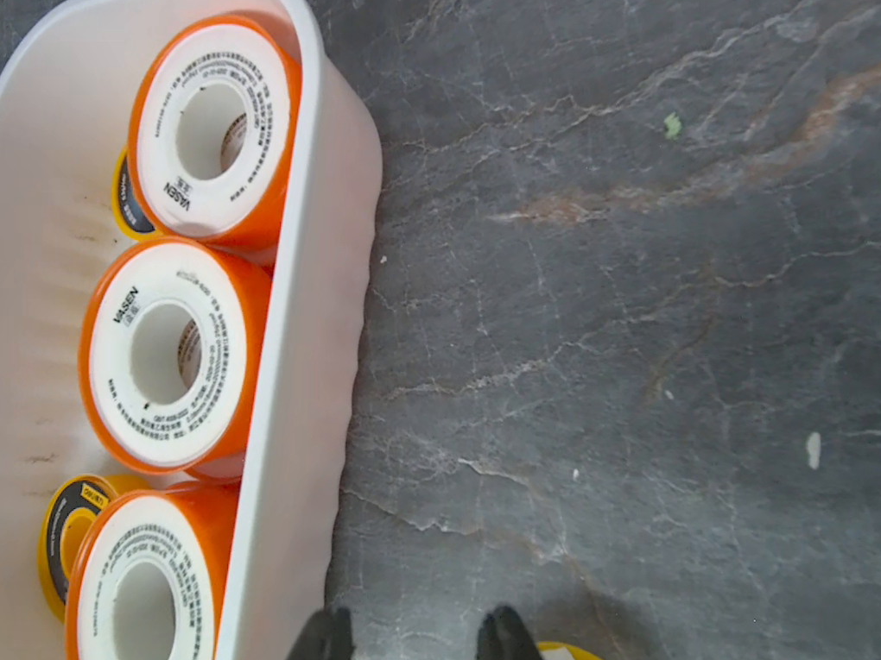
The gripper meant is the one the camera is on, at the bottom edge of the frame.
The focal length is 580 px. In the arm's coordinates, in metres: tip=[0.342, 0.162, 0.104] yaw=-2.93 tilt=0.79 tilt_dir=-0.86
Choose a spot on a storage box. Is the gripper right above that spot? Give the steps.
Storage box: pixel (3, 346)
Where the gripper would land: (548, 544)
Error right in the image ≈ -0.213 m
Error up in the image ≈ 0.063 m
Image right, in the arm's axes = (cos(yaw), sin(yaw)) = (cos(-2.93), sin(-2.93)) = (-0.978, -0.210)
Image up, in the arm's axes = (-sin(yaw), cos(yaw)) = (0.210, -0.978)
Move = error right × image right + error up × image up = -0.213 × (-0.978, -0.210) + 0.063 × (0.210, -0.978) = (0.222, -0.017) m
Target = tip + move = (0.342, 0.162) + (0.222, -0.017) = (0.564, 0.145) m
Length of the move = √(0.222² + (-0.017)²) = 0.223 m
Lined up (within 0.02 m)? 0.223 ≥ 0.02, so no
